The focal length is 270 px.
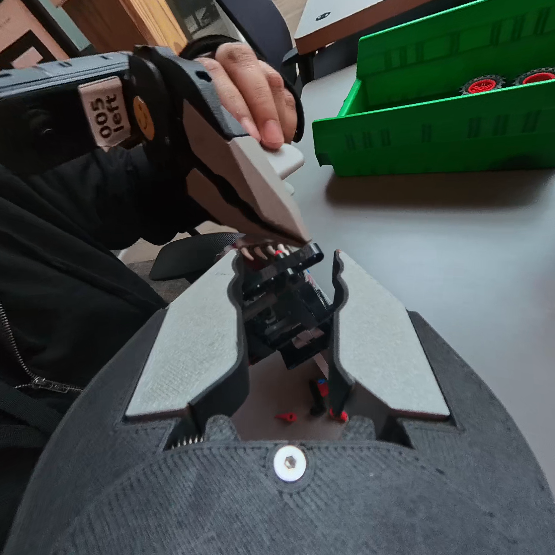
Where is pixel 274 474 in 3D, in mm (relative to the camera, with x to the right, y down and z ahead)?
(0, 35, 48)

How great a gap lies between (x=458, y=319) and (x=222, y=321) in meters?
0.251

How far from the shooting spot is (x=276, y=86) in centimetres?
18.8

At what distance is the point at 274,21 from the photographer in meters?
1.156

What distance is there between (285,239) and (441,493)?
0.399ft

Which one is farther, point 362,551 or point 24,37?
point 24,37

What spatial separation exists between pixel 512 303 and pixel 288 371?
0.225 metres

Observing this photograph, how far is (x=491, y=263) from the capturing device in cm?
26.3

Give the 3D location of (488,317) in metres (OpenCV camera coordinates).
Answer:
(0.195, 0.037, 0.240)

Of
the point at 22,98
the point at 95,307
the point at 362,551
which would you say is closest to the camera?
the point at 362,551

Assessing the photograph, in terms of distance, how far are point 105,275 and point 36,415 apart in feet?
0.526

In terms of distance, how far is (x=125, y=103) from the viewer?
0.619 ft

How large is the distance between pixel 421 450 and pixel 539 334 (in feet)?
0.827

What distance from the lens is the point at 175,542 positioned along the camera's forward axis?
41mm

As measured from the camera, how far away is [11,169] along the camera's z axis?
15.3 cm

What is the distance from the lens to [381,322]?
8.7 cm

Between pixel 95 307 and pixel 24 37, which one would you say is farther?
pixel 24 37

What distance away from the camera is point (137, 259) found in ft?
6.070

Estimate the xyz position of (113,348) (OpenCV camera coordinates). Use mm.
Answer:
(-192, 84, 327)

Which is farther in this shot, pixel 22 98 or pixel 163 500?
pixel 22 98

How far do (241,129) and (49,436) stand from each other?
306 mm

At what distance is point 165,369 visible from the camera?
0.239ft

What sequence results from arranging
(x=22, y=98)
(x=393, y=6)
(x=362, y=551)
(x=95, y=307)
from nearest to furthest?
1. (x=362, y=551)
2. (x=22, y=98)
3. (x=95, y=307)
4. (x=393, y=6)
